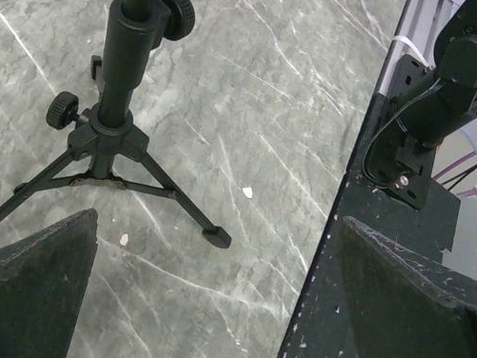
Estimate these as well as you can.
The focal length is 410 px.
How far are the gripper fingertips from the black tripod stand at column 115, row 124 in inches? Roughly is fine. 4 in.
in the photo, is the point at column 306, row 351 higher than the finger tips No.
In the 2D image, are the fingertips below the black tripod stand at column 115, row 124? Yes.
